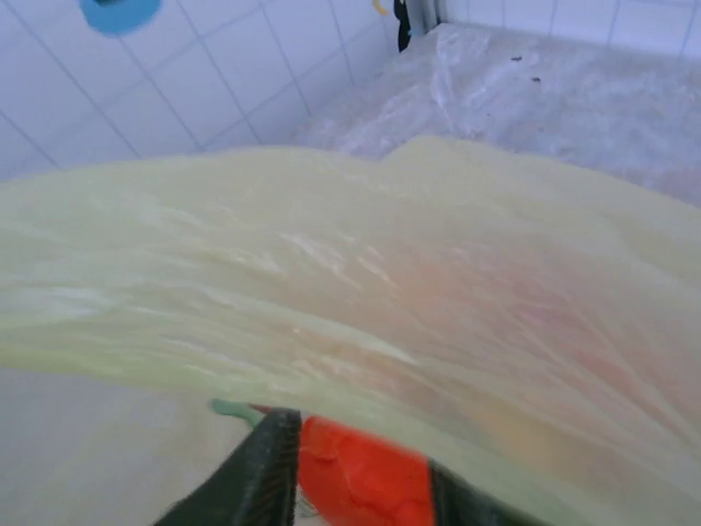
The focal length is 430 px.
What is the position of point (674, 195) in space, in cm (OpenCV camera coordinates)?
(24.2, -5.2, 32.1)

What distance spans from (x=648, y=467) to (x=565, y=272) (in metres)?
0.112

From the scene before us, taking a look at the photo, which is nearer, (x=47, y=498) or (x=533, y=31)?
(x=47, y=498)

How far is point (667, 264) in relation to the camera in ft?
0.866

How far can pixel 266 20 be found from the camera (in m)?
0.513

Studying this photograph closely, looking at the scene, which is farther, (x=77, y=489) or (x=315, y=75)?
(x=315, y=75)

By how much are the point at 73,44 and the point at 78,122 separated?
74 millimetres

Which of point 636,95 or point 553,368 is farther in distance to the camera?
point 636,95

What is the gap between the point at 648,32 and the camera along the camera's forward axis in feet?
1.467

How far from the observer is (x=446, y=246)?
272mm

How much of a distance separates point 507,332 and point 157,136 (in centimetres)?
45.2

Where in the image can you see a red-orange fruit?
(367,488)

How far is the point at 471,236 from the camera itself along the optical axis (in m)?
0.280

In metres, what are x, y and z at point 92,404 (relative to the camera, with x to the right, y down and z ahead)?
(-0.224, 0.121, 0.362)

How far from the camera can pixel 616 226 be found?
0.964 feet

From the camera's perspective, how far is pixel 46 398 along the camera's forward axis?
0.383 metres

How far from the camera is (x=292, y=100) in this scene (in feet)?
1.923

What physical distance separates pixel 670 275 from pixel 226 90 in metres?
0.491
